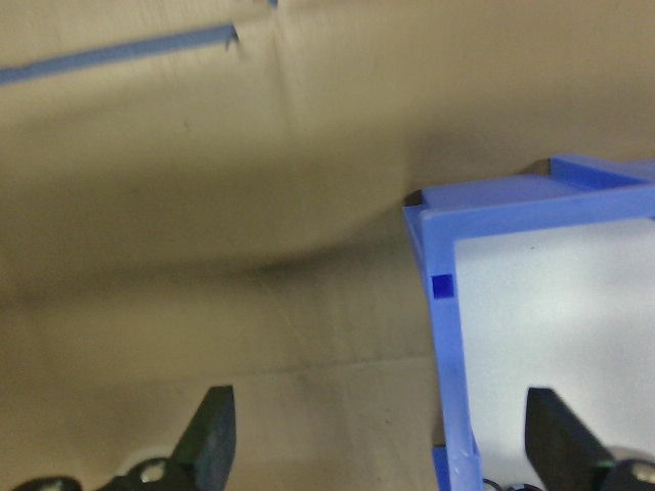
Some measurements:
Looking at this photo, is the point at <574, 65> or the point at <77, 173> farther from where the picture was taken?
point at <77, 173>
Which of the two, the point at <112, 128> or the point at <173, 408>, is further from the camera?
point at <173, 408>
Estimate the camera's range to the point at <131, 435>. (in meters)
0.382
Say the depth of the point at <26, 145>. (in meters)
0.324
Range to the point at <618, 401> in meters?
0.328
